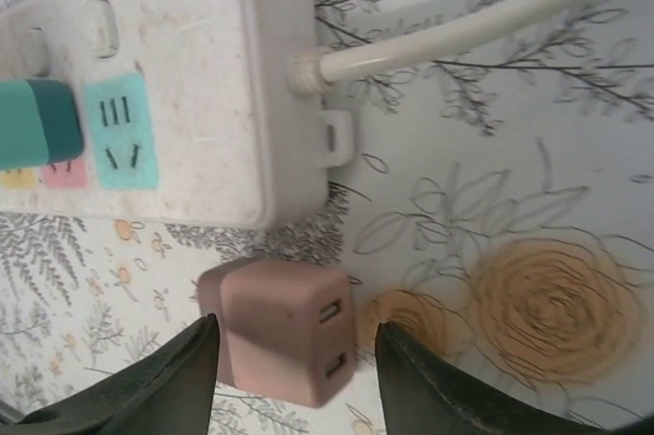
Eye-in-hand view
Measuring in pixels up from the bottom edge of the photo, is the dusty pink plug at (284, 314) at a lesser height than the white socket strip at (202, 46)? yes
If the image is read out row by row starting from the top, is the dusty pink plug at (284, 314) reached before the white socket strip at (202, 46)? no
